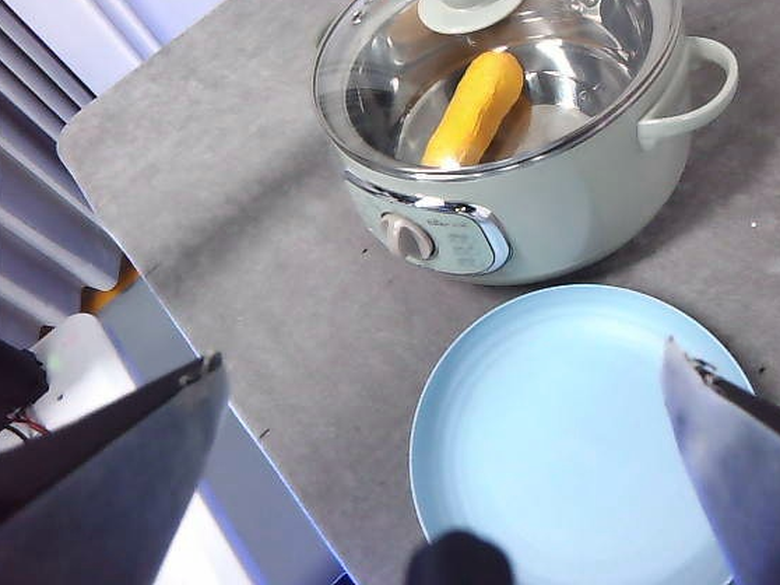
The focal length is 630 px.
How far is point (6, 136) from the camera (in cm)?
130.8
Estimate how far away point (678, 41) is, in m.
0.352
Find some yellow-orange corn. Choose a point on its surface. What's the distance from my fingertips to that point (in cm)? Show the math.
Where the fingertips would meet: pixel (449, 368), depth ≈ 13.4 cm
Yellow-orange corn: pixel (474, 107), depth ≈ 44.9 cm
Ahead = object depth - fingertip depth = 44.9 - 13.4 = 31.5 cm
Right of the fingertips ≈ 1.7 cm
Down from the fingertips ≈ -12.6 cm
Straight-line distance = √(ahead² + right² + down²) = √(31.5² + 1.7² + (-12.6)²) = 34.0 cm
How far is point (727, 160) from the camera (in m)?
0.456
